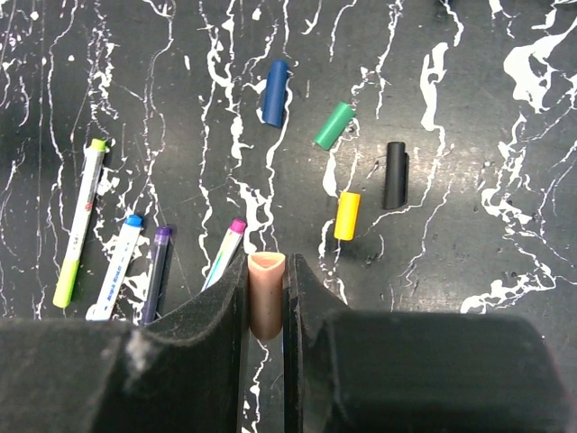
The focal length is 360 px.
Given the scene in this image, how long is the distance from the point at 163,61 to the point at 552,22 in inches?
9.75

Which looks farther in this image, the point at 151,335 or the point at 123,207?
the point at 123,207

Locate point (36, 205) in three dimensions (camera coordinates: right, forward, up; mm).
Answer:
(-215, 298, 12)

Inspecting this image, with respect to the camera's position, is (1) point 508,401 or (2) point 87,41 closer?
(1) point 508,401

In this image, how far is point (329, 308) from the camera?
0.285 feet

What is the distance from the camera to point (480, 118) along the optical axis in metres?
0.21

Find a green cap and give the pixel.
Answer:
[334, 124]

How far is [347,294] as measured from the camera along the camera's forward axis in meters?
0.24

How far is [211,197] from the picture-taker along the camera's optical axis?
259mm

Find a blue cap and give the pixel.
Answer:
[274,92]

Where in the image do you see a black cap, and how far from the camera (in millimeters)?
[395,174], 217 millimeters

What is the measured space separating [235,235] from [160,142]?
93 mm

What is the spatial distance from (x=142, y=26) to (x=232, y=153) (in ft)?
0.39

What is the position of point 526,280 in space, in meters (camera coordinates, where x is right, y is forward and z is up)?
(0.145, 0.214, -0.037)

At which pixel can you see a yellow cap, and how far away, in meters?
(347, 215), 0.226 meters

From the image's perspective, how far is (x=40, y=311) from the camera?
308 mm

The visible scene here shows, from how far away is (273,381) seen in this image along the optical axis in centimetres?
26.0

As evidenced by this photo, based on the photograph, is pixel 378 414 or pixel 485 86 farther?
pixel 485 86

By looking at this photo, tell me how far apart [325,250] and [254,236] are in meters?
0.05

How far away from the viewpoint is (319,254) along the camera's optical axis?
243mm

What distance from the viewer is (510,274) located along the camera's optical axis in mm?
215

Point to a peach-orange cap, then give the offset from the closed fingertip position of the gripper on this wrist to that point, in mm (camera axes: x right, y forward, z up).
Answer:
(266,302), offset (0, -24, -12)
